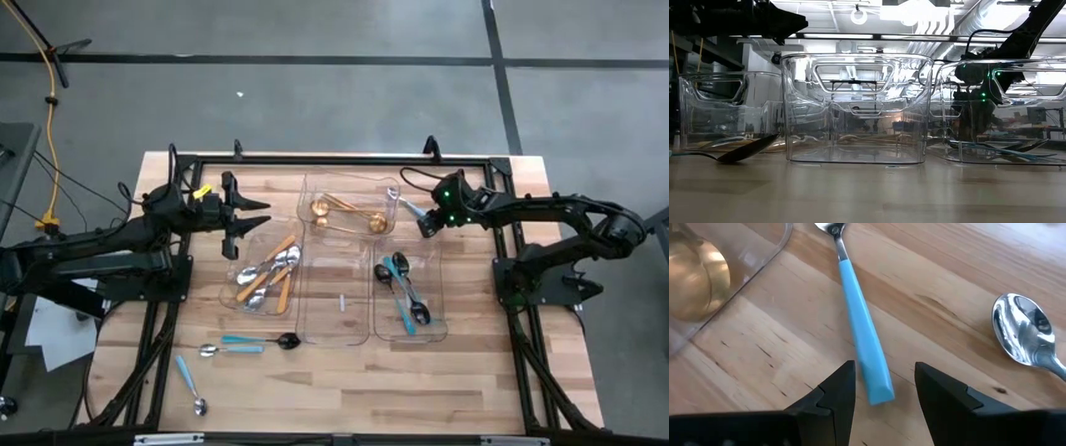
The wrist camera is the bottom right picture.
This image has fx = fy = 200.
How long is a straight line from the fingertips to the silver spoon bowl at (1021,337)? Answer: 7.2 cm
